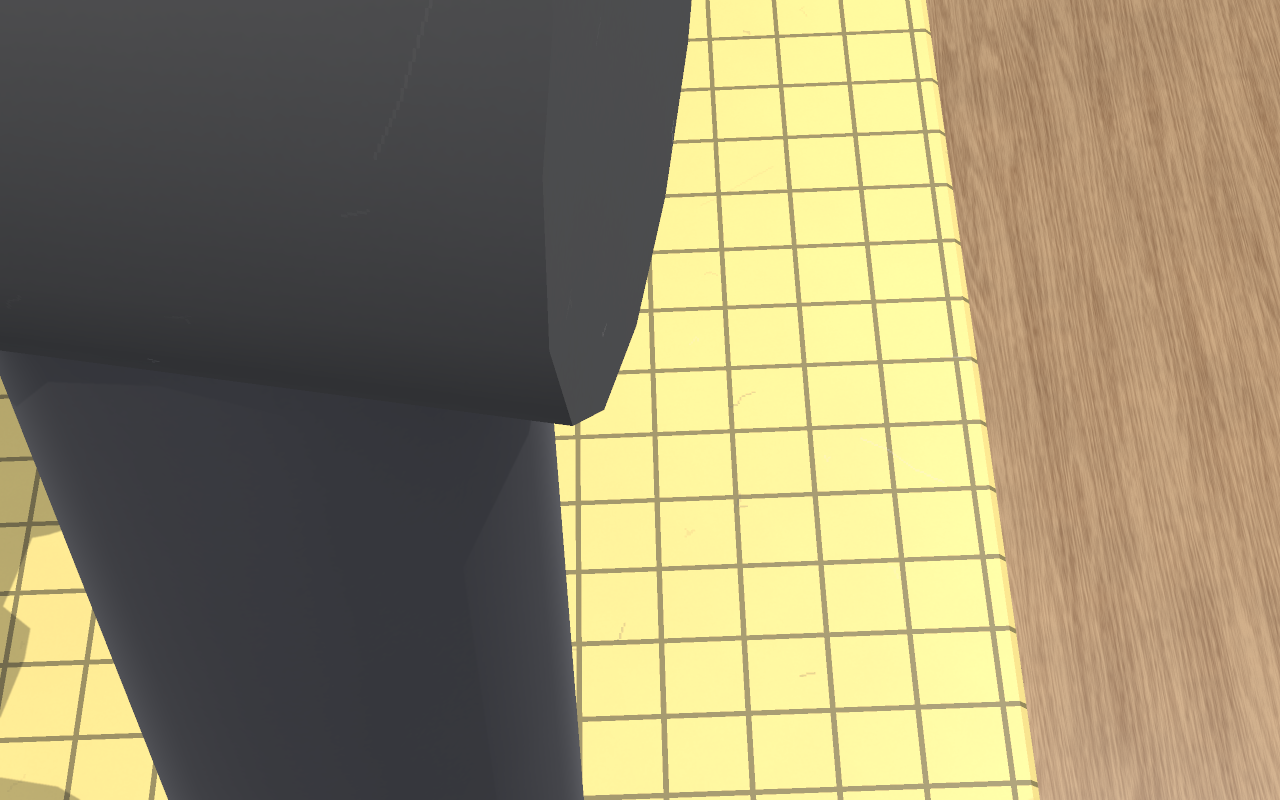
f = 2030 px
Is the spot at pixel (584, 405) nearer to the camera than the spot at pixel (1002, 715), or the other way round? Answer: the spot at pixel (584, 405)
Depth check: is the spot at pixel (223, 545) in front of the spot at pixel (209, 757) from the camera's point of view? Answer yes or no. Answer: yes
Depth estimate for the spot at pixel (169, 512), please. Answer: 0.218 m
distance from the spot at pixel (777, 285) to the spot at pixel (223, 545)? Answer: 0.415 m
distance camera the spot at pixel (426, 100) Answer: 0.158 m
